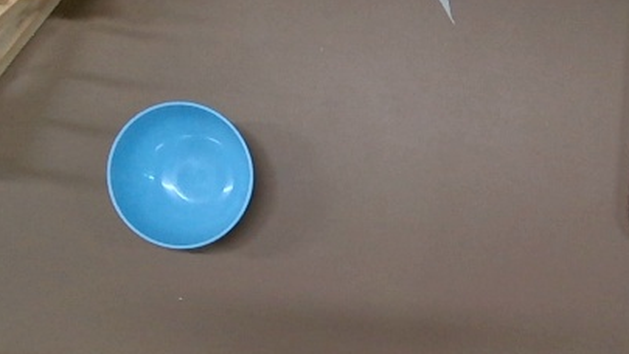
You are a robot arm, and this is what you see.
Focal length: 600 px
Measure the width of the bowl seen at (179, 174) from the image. approx. 5.1 in
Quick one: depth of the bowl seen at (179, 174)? approx. 23.1 in
